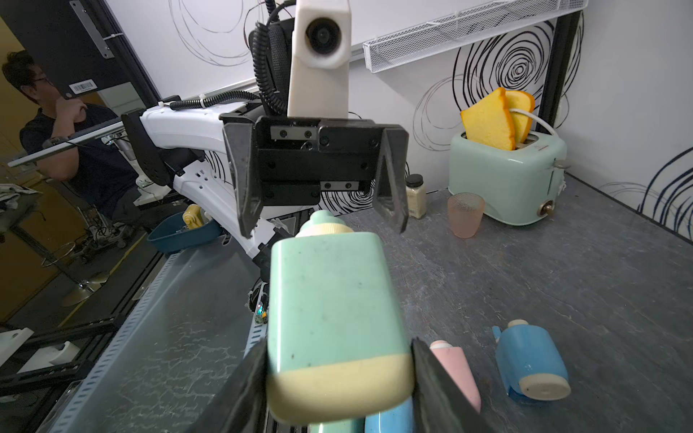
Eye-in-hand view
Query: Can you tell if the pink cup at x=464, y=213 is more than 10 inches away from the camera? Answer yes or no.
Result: yes
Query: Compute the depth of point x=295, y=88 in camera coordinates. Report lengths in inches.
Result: 6.9 inches
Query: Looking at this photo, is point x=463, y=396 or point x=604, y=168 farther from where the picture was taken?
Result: point x=604, y=168
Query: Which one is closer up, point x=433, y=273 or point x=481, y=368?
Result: point x=481, y=368
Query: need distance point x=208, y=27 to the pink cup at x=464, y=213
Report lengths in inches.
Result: 27.2 inches
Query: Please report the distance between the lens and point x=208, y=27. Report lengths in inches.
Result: 21.7 inches
